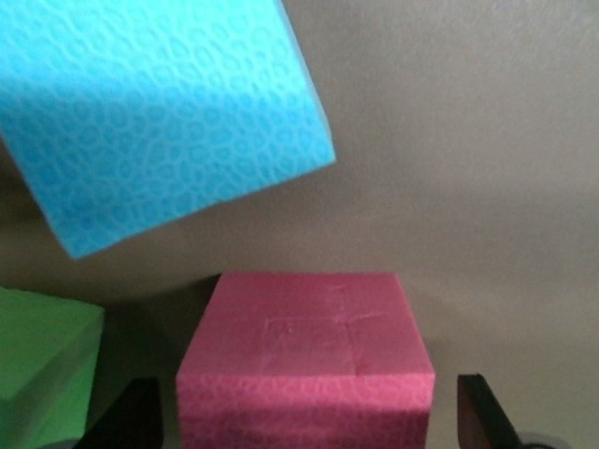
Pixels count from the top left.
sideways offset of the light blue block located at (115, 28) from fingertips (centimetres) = left by 3.1
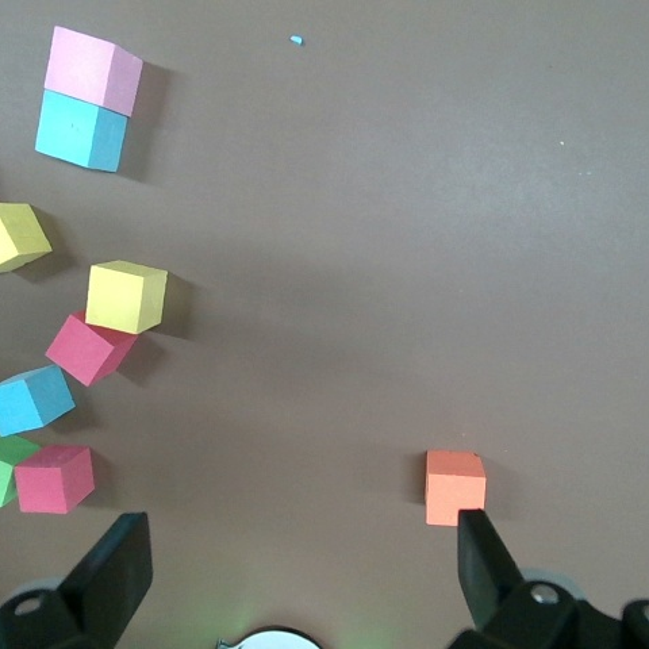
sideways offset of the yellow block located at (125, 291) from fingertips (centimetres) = left by 21.0
